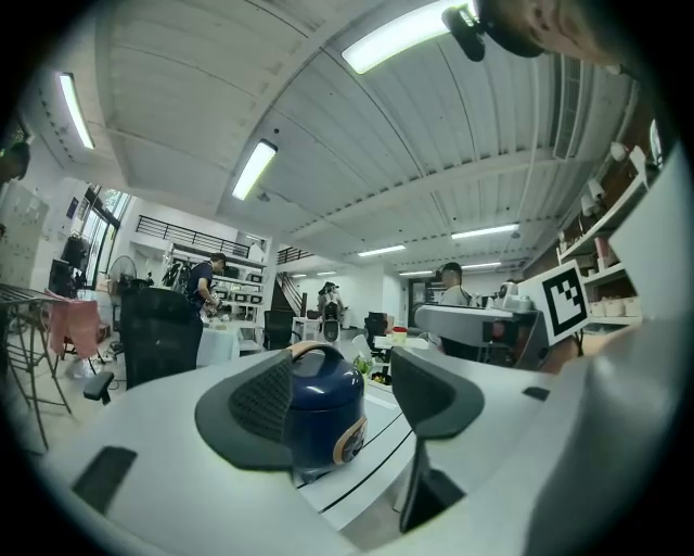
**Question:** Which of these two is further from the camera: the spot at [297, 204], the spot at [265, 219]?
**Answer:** Of the pair the spot at [297, 204] and the spot at [265, 219], the one farther out is the spot at [265, 219].

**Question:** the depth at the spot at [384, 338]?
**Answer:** The spot at [384, 338] sits 213 cm from the camera.

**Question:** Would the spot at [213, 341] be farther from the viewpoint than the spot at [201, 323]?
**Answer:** Yes

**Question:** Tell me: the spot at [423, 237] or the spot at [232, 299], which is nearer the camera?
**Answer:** Of the spot at [423, 237] and the spot at [232, 299], nearest the camera position is the spot at [232, 299].

